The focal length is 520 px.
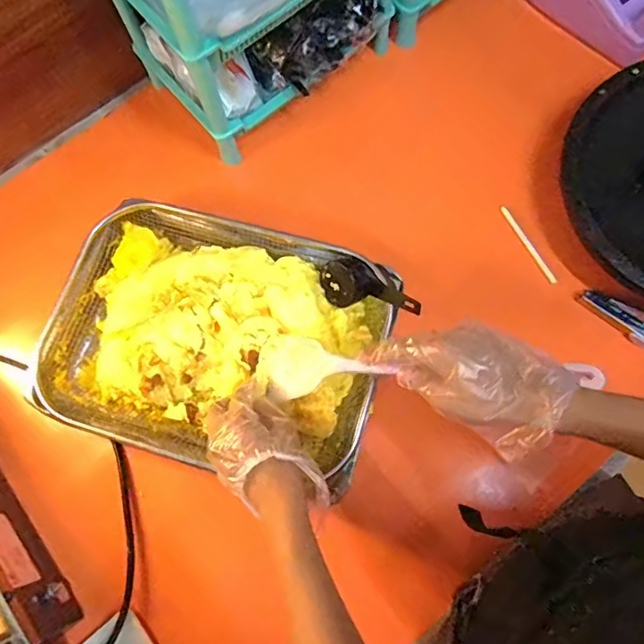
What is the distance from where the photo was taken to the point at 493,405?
16.35 inches

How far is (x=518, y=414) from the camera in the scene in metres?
0.410

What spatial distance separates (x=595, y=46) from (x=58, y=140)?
78.1 centimetres

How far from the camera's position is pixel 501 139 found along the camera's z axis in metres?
0.899

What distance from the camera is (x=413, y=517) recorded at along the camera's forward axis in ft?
1.922

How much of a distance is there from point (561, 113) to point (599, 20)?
13.6 centimetres

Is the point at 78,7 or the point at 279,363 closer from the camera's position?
the point at 279,363

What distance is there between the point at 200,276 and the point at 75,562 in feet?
1.189

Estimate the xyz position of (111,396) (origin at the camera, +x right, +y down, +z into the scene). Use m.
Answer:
(-0.247, 0.088, 0.616)

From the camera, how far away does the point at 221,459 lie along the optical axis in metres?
0.482

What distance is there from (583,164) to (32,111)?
742 mm

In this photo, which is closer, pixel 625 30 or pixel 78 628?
pixel 78 628

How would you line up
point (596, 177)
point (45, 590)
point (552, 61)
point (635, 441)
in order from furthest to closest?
point (552, 61) > point (596, 177) > point (45, 590) > point (635, 441)

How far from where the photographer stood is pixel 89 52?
2.337 feet

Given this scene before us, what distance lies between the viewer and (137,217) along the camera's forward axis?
64.5cm

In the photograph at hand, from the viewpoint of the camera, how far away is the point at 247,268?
61.3 centimetres

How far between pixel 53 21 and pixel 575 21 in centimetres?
70.7

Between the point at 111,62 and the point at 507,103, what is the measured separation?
0.614 metres

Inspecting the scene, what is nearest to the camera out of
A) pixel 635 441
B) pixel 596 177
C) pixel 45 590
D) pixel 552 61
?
pixel 635 441

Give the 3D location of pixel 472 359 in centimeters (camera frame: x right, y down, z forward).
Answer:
(12.3, 3.0, 43.0)

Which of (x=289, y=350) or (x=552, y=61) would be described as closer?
(x=289, y=350)

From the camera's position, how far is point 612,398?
40.9 cm

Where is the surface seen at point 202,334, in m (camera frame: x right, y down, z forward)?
(-0.138, 0.015, 0.602)
